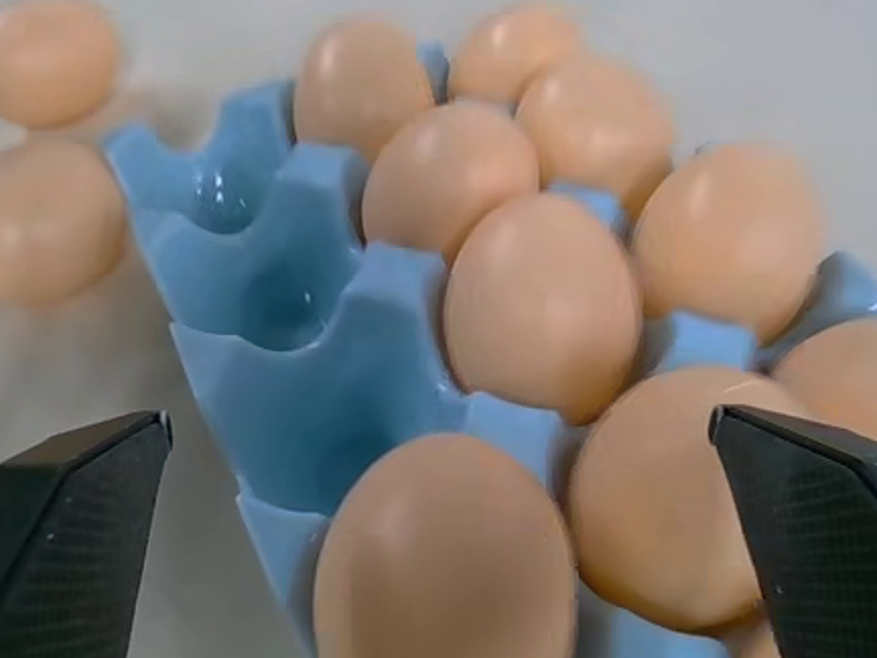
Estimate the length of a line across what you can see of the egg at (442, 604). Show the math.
Real size ≈ 4.1 cm
Edge pixels: (313, 604), (575, 604)
Size in the image = 575 - 313 = 262 px
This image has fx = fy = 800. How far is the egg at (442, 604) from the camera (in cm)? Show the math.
Depth = focal length × real size / size in the image = 800 × 4.1 / 262 = 12.5 cm
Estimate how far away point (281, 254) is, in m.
0.205
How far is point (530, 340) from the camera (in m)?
0.162
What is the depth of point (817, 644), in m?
0.079
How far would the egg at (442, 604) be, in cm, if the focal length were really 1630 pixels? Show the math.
Depth = focal length × real size / size in the image = 1630 × 4.1 / 262 = 25.5 cm
